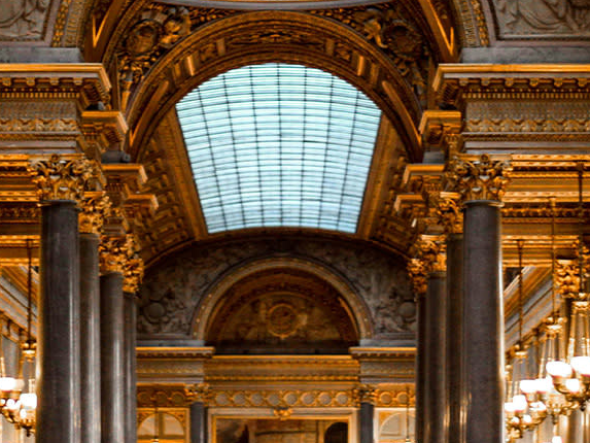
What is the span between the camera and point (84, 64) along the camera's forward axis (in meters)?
22.3

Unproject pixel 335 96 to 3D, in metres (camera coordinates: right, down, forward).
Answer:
(1.05, -3.27, 42.48)

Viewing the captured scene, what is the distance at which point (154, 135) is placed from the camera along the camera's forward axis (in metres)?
41.4

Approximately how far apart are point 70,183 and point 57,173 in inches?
10.3

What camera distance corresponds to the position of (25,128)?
22.6m

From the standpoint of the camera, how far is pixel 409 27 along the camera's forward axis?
3091 centimetres

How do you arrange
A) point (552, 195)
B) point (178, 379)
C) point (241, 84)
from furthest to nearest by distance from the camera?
point (178, 379) > point (241, 84) > point (552, 195)

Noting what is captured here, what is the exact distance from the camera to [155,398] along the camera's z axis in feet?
176

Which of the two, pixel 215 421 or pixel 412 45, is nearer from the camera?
pixel 412 45

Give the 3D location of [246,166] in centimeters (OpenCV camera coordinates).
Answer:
(-148, -169, 4966)

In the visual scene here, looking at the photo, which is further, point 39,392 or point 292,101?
point 292,101

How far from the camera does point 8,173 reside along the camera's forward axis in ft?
88.4

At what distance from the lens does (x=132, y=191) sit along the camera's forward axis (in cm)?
3155

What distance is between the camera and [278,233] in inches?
2163

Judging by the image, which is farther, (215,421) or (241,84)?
(215,421)

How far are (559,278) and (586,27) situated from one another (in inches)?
461

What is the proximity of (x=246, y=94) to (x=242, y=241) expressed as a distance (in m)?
12.7

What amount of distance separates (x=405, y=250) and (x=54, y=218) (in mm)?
31298

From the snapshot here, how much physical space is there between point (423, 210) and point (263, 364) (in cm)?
2561

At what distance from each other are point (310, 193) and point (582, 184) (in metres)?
25.9

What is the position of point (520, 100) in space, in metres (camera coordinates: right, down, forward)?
(3.16, -1.70, 22.78)

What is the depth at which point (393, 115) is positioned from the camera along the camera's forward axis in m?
33.8

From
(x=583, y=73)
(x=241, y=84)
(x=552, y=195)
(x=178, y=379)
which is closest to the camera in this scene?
(x=583, y=73)
